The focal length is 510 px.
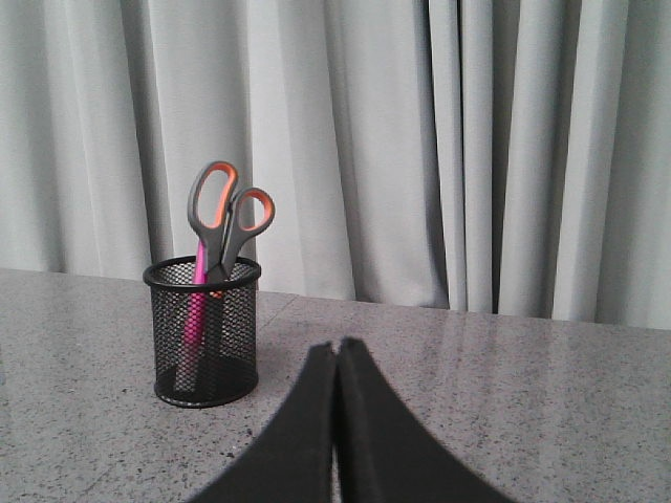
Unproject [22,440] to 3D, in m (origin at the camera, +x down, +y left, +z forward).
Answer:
(0.132, 0.210, 0.342)

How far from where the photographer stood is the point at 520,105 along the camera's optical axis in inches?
22.30

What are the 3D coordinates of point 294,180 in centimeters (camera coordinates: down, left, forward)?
(-7.1, 5.4, 61.0)

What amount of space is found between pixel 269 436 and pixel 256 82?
0.59 metres

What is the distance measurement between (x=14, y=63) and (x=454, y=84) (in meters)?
0.58

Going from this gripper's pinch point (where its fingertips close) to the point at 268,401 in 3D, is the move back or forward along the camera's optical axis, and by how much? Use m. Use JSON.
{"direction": "forward", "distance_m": 0.280}

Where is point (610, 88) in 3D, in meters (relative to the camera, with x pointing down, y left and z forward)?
(-0.156, -0.278, 0.531)

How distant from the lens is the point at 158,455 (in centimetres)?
33.0

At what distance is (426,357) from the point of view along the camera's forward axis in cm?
47.9

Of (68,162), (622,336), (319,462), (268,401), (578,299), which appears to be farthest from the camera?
(68,162)

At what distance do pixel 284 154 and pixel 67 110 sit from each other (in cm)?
34.3

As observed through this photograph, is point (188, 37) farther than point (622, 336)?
Yes

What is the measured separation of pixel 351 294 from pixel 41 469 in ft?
1.29

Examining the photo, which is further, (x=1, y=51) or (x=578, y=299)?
(x=1, y=51)

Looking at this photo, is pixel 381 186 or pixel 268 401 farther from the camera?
pixel 381 186

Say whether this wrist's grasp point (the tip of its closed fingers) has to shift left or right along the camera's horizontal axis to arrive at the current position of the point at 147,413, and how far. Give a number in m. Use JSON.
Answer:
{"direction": "left", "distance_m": 0.141}

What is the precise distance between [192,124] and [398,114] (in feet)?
0.84

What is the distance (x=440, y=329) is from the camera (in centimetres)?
54.7

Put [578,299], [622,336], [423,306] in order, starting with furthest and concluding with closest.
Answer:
[423,306], [578,299], [622,336]

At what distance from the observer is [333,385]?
91 mm

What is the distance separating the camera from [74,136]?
728 mm

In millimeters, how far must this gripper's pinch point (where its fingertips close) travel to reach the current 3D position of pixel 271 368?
349

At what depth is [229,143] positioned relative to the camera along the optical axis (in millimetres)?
662

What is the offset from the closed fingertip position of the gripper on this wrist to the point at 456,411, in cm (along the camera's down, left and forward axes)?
(9.7, -8.7, 27.1)

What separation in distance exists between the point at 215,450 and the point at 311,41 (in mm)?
442

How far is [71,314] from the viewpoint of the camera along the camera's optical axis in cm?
56.9

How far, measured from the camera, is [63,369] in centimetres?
44.3
